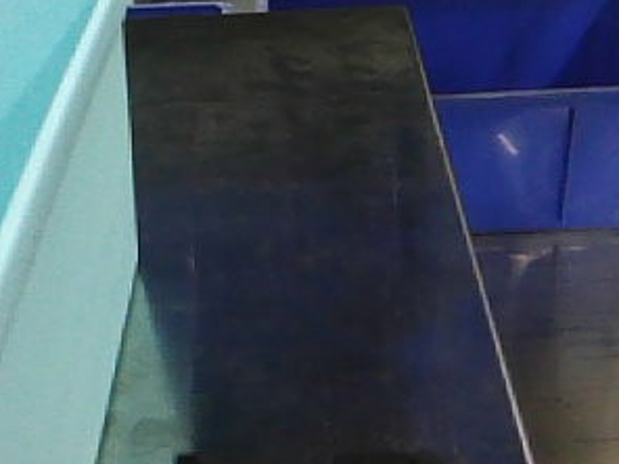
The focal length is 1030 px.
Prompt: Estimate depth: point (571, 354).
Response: 1005 mm.

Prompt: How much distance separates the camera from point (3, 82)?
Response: 330 mm.

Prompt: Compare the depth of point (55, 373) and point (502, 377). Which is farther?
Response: Point (502, 377).

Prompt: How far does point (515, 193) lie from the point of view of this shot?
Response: 1168 mm.

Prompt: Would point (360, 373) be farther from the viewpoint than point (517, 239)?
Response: No.

